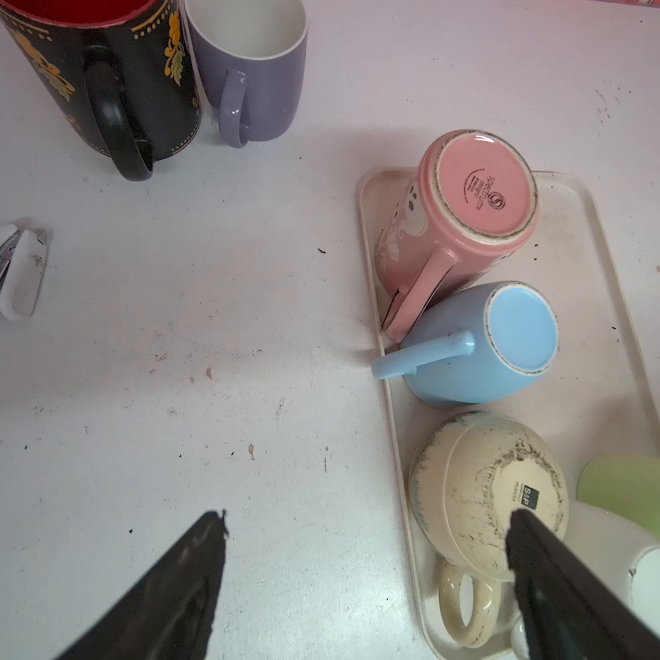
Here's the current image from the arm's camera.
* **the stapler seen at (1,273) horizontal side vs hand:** Left
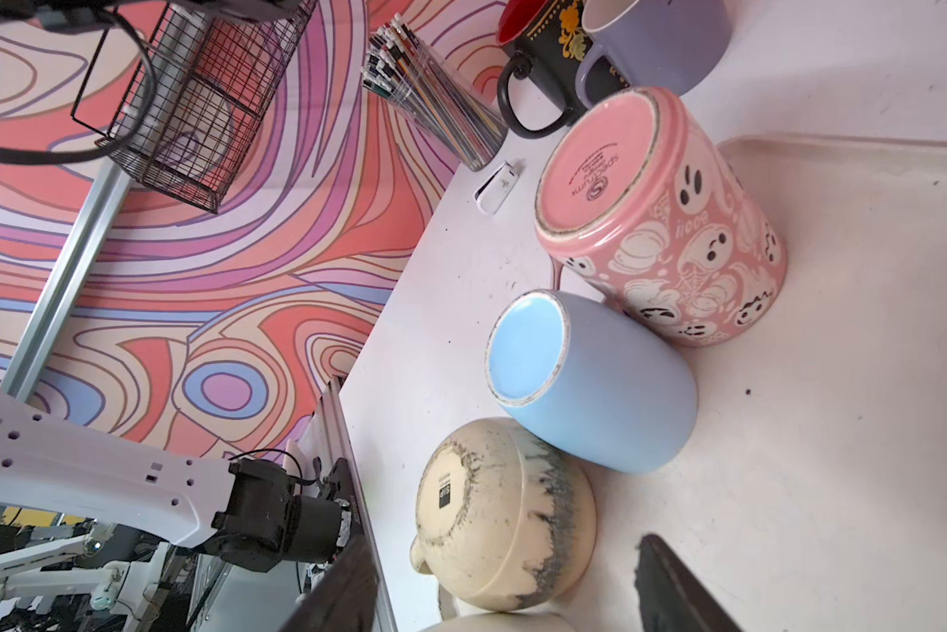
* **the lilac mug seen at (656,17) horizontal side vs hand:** Right
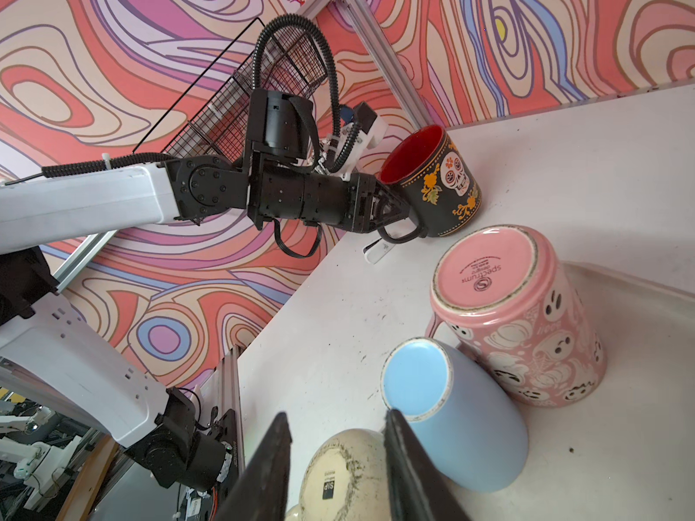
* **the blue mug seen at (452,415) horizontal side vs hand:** Right
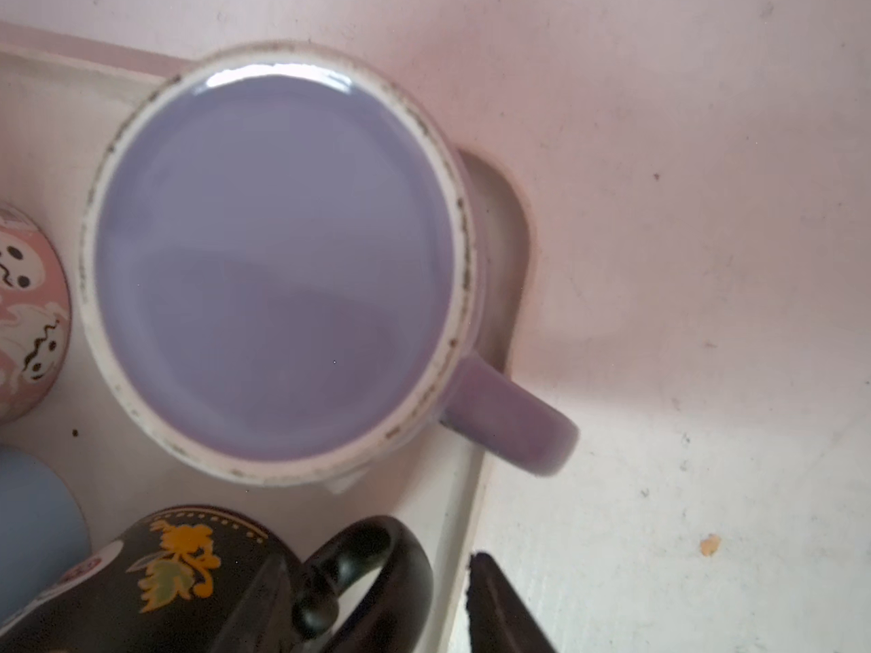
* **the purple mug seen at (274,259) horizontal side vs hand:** Left
